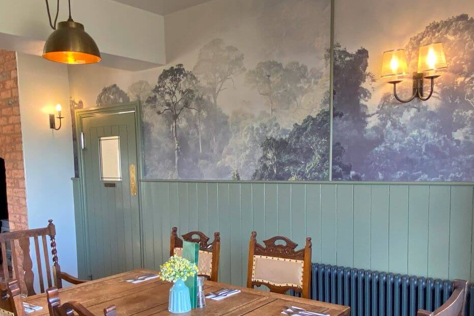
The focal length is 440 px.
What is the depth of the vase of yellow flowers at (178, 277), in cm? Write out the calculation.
Edges: (180, 256), (172, 313)
Physical size ≈ 27.2 cm
Size in pixels = √((180 - 172)² + (313 - 256)²) = 58 px
Depth = focal length · physical size / size in pixels = 440 · 27.2 / 58 = 206.3 cm
